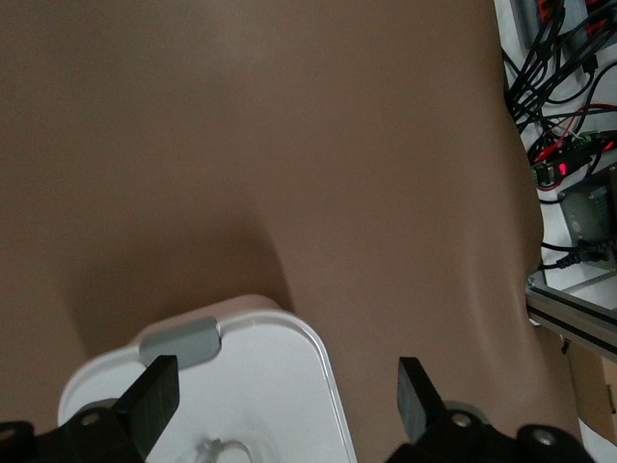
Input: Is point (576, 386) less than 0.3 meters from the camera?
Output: No
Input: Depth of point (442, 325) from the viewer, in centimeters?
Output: Approximately 52.5 centimeters
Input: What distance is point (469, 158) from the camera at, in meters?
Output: Approximately 0.496 meters
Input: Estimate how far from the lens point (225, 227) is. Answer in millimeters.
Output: Approximately 460 millimeters
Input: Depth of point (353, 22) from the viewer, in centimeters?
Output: Approximately 44.8 centimeters
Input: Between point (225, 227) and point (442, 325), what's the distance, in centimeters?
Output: Approximately 32.8 centimeters
